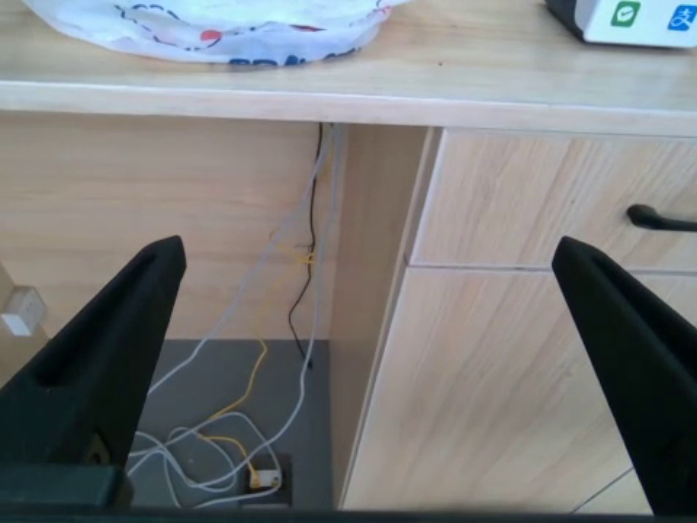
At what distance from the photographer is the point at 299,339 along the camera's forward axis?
1.230 metres

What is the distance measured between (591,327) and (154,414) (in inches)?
45.20

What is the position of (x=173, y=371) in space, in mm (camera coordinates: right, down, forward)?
(-430, 270, 1148)

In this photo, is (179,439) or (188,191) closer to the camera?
(188,191)

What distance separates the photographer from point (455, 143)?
32.5cm

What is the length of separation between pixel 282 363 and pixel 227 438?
0.214 m

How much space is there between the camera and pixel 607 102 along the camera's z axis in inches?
12.58

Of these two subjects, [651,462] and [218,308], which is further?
[218,308]

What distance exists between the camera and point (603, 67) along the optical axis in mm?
349

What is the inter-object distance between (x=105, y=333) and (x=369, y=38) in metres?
0.304

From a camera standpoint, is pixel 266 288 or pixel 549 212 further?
pixel 266 288

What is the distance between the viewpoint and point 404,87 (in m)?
0.307

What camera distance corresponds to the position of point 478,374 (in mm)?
518

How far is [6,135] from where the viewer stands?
0.804 meters

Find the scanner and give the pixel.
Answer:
(636, 18)

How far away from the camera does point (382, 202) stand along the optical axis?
1.589ft

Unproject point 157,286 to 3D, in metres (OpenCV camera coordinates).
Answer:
(-0.044, 0.006, 0.108)

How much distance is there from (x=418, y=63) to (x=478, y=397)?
381 mm
